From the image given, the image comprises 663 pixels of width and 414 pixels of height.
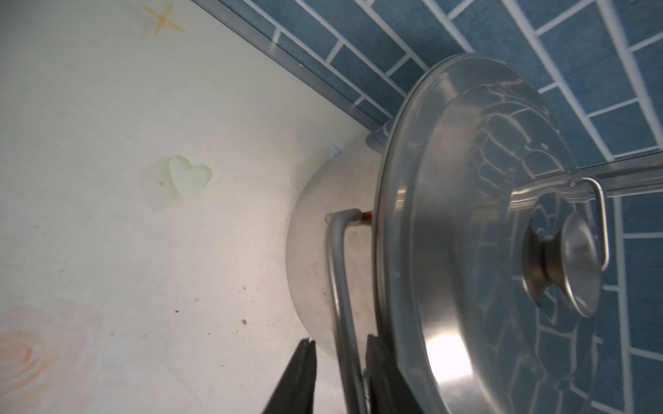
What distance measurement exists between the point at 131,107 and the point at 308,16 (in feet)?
0.61

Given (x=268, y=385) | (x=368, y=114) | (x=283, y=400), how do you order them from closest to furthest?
(x=283, y=400), (x=268, y=385), (x=368, y=114)

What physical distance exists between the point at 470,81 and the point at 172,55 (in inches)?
10.61

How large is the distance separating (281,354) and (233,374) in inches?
1.81

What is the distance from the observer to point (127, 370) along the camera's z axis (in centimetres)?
18.5

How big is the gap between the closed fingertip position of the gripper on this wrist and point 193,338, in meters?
0.18

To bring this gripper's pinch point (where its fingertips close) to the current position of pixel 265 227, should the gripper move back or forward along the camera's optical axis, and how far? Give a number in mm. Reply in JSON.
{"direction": "forward", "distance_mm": 155}

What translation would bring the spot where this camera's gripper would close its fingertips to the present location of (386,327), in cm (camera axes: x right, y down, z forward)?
(2.1, -0.7, 0.0)

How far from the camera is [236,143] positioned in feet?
0.82

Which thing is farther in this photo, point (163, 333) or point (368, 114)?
point (368, 114)

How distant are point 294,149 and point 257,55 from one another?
0.12 m

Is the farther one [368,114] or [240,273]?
[368,114]

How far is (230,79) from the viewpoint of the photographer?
0.842ft

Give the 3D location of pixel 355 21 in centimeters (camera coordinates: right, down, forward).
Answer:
(2.0, -17.6, 22.7)

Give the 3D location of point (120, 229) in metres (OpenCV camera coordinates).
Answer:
(-0.179, 0.012, 0.194)

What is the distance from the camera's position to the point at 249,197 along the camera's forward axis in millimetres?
247

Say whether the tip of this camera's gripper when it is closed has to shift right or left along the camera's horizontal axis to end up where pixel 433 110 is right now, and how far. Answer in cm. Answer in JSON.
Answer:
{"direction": "right", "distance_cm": 5.2}

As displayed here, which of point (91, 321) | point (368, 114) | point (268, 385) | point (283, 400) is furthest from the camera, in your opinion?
point (368, 114)

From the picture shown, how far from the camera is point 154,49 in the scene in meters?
0.22

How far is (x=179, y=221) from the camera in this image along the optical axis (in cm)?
21.4

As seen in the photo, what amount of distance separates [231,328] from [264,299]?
0.04 metres

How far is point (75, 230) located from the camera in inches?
7.13

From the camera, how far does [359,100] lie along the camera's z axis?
11.78 inches

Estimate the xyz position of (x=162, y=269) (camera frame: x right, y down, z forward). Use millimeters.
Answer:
(-151, 45, 204)

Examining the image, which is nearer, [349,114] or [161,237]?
[161,237]

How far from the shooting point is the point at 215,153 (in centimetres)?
23.7

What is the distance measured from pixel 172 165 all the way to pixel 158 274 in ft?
0.30
